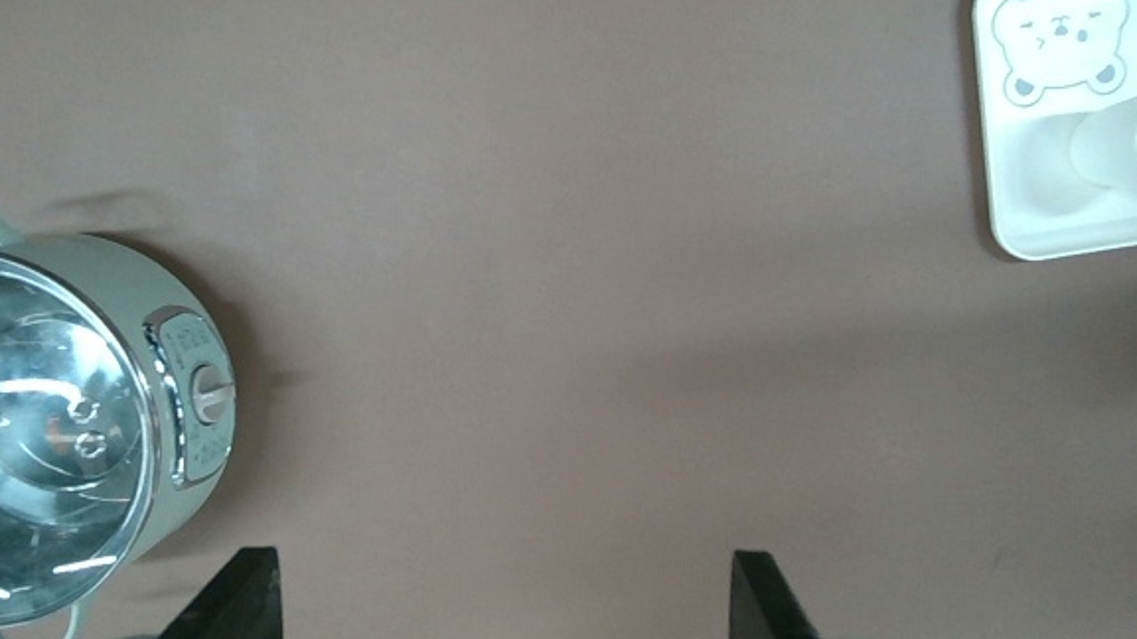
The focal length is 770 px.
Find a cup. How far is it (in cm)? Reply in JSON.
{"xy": [1124, 146], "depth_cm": 51.4}
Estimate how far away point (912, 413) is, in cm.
60.6
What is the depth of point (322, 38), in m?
0.572
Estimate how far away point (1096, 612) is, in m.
0.624
